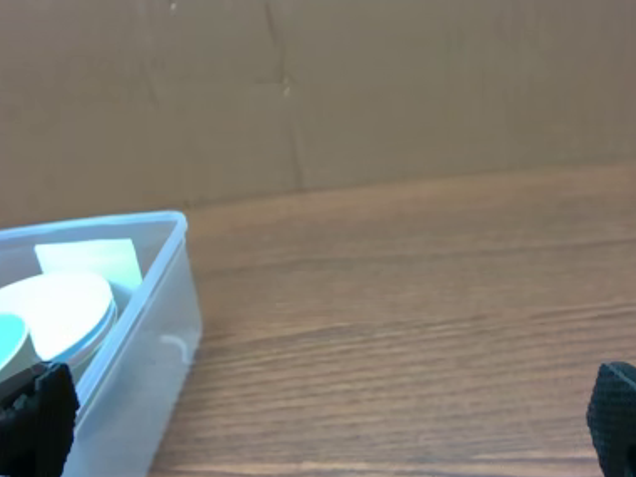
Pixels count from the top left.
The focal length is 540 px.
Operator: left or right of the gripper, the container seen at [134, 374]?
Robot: left
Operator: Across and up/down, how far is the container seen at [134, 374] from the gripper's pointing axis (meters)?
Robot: 0.109 left, 0.148 down
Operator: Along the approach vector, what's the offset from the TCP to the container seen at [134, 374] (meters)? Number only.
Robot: 0.164
